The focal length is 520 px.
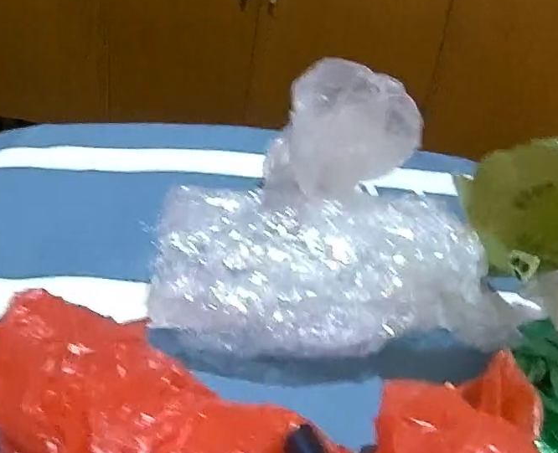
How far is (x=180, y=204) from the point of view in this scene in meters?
0.201

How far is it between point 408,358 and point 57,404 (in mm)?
162

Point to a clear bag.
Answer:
(354, 120)

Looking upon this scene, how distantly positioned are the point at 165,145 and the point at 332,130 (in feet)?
0.587

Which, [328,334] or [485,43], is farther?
[485,43]

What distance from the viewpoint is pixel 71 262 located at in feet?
0.735

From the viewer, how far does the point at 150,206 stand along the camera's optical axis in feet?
0.907

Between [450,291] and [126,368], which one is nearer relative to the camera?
[126,368]

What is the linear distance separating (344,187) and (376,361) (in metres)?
0.075

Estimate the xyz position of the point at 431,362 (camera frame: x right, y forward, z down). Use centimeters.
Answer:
(7.2, 22.5, 5.9)

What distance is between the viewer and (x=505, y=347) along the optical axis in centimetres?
22.7

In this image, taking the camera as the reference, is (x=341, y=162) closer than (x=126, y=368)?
No

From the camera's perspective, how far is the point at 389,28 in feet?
3.264

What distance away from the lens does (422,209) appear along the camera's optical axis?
0.237 meters

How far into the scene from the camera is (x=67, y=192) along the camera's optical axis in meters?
0.272

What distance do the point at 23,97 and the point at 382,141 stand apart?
1.310m

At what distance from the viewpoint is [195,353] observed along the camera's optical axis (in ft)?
0.646

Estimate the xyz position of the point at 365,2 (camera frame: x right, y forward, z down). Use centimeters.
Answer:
(19.8, 97.7, -45.3)
